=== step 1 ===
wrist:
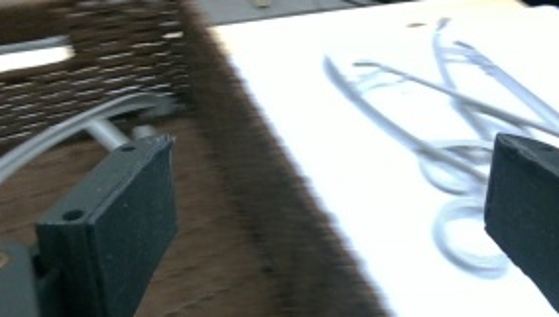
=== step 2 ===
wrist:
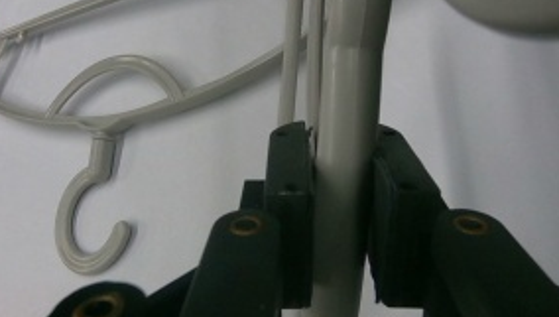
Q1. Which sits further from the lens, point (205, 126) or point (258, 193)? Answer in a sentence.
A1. Of point (258, 193) and point (205, 126), the more remote from the camera is point (205, 126).

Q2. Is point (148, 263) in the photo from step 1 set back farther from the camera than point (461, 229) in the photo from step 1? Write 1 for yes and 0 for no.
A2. 0

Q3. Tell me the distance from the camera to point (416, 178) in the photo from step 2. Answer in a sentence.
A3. Seen from the camera, point (416, 178) in the photo from step 2 lies at a depth of 0.081 metres.

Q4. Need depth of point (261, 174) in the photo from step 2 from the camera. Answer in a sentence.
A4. The scene depth at point (261, 174) in the photo from step 2 is 0.220 metres.

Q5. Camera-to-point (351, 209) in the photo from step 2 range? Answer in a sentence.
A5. Looking through the camera, point (351, 209) in the photo from step 2 is about 0.090 metres away.

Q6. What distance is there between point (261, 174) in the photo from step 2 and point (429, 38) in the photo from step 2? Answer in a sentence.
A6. The distance of point (261, 174) in the photo from step 2 from point (429, 38) in the photo from step 2 is about 0.106 metres.

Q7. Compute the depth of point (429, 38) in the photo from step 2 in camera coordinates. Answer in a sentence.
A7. Point (429, 38) in the photo from step 2 lies at roughly 0.196 metres from the camera.

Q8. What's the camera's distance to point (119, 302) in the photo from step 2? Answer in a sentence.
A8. The camera's distance to point (119, 302) in the photo from step 2 comes out to 0.062 metres.

